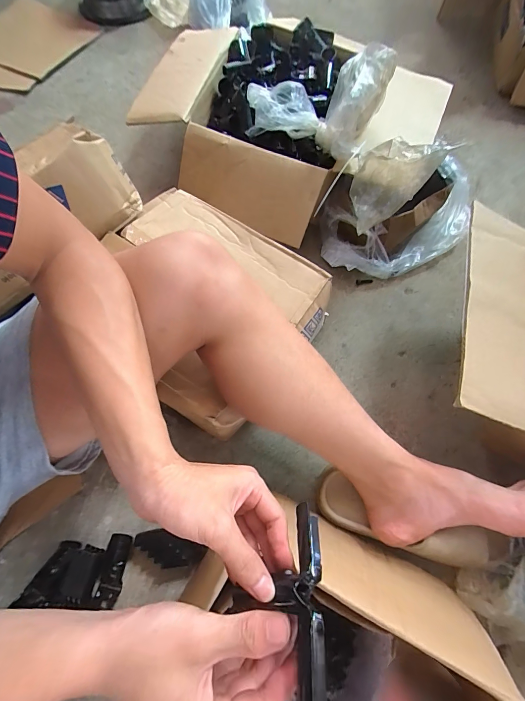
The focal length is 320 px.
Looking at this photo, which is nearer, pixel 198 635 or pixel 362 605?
pixel 198 635

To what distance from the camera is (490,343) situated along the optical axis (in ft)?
1.294

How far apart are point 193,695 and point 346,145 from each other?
650 mm

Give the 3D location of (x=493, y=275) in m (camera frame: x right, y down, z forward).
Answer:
(0.303, -0.098, 0.422)

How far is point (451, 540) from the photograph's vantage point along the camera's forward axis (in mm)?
406

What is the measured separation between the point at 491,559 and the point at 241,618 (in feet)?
1.291

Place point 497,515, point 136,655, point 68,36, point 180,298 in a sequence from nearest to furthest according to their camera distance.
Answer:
point 136,655
point 180,298
point 497,515
point 68,36

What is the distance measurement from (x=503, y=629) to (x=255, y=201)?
722 millimetres

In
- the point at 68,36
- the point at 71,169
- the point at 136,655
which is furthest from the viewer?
the point at 68,36

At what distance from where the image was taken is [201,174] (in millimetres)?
607

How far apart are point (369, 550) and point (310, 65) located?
0.826 meters

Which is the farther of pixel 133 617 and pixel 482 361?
pixel 482 361

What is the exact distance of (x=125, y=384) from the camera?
27.0 cm

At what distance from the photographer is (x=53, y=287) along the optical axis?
274mm

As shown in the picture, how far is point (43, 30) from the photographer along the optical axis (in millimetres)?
961

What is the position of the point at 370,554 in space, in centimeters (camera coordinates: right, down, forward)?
(14.1, 26.7, 42.1)

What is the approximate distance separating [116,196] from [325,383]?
41.3 cm

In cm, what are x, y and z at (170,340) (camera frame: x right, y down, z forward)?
(-9.9, -1.1, 34.6)

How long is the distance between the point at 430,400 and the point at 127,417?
478mm

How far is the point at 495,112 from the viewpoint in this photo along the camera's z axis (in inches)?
29.04

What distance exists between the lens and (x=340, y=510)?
1.480ft

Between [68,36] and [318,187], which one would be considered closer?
[318,187]

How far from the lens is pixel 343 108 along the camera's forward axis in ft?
1.625
